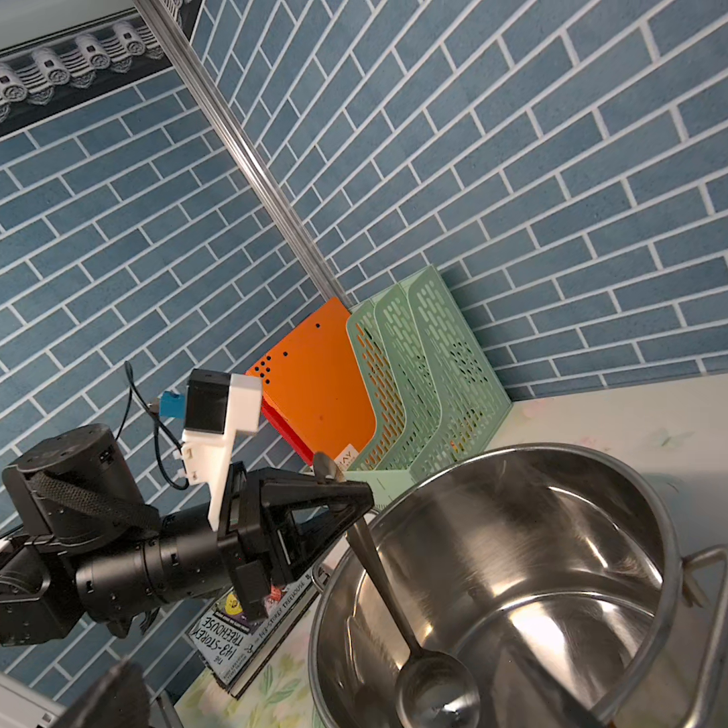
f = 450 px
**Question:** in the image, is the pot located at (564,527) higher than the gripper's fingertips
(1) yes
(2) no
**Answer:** 1

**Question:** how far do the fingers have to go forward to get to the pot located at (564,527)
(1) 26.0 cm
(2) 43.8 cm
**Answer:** 1

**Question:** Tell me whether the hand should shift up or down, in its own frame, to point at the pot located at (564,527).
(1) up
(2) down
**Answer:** 2

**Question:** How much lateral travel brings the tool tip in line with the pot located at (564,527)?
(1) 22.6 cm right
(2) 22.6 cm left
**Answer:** 1

